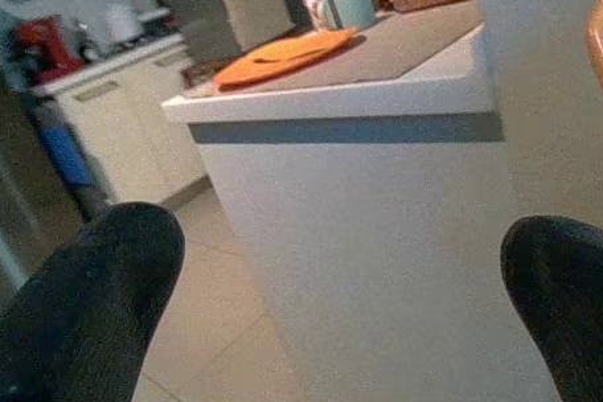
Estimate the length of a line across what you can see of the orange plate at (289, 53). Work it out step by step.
True size: about 21.4 cm
Opposite edges: (213, 79), (356, 32)
Apparent size = sqrt((356 - 213)^2 + (79 - 32)^2) = 151 px
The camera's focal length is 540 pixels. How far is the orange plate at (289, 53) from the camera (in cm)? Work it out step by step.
Depth = focal length * true size / apparent size = 540 * 21.4 / 151 = 76.5 cm
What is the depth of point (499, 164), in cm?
46.7
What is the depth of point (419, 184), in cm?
55.5
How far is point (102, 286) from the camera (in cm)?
7.2
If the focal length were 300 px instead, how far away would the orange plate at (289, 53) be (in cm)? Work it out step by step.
Depth = focal length * true size / apparent size = 300 * 21.4 / 151 = 42.5 cm
